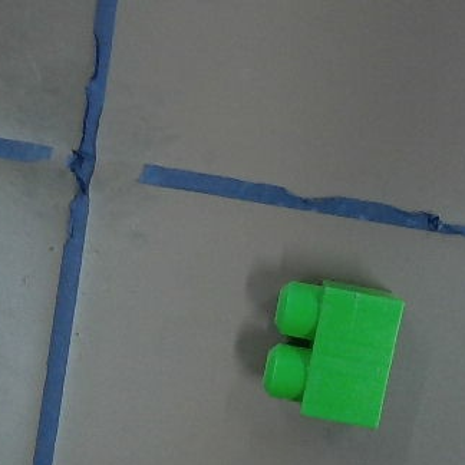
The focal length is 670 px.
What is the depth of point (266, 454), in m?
0.352
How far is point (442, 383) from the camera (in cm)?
34.7
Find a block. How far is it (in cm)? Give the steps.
Location: (332, 369)
Edges: (318, 418), (344, 284)
Apparent size = sqrt((344 - 318)^2 + (418 - 284)^2) = 136 px
Physical size: about 6.4 cm
Distance = focal length * physical size / apparent size = 670 * 6.4 / 136 = 31.5 cm
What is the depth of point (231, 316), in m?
0.344
